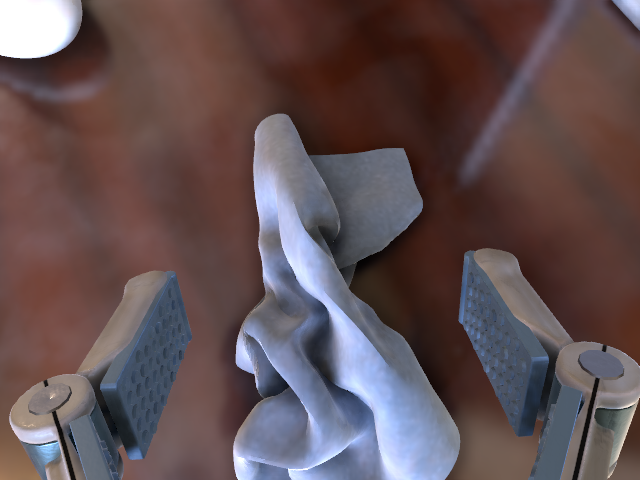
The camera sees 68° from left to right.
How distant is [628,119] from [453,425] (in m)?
0.154

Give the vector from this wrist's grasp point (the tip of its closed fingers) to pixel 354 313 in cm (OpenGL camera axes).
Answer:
(1.0, -0.4, -1.1)

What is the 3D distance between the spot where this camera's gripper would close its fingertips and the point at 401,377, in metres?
0.035

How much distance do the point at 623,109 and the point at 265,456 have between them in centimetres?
20.6

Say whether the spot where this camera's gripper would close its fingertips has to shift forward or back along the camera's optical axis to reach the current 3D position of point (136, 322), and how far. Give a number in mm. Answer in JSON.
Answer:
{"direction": "back", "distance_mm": 21}

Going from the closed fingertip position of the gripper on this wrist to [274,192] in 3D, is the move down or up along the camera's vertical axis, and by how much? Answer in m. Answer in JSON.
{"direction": "up", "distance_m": 0.037}

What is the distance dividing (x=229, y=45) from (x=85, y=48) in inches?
2.78

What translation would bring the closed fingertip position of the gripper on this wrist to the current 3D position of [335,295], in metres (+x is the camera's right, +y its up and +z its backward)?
(0.004, 0.002, -0.011)

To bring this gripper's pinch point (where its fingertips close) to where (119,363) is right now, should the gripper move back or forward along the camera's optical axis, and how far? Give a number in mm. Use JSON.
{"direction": "back", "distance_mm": 33}

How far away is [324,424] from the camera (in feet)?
0.483

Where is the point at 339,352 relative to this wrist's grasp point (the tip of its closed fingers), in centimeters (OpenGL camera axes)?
(0.6, -1.9, -2.2)

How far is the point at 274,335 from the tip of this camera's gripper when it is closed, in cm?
3.1

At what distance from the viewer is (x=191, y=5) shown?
0.235 metres

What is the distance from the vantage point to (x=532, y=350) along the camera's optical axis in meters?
0.097

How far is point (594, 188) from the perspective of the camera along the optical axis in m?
0.198

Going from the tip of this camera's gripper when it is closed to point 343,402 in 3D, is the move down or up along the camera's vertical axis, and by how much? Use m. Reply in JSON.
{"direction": "down", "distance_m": 0.038}

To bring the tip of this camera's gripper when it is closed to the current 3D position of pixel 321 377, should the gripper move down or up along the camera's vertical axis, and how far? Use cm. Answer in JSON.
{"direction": "down", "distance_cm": 2.9}

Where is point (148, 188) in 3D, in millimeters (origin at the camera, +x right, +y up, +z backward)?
(-75, 23, -206)

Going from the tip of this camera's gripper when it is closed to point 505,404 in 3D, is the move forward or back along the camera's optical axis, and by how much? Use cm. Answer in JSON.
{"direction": "back", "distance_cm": 2.5}

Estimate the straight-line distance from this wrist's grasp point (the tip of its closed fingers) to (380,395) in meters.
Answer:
0.035
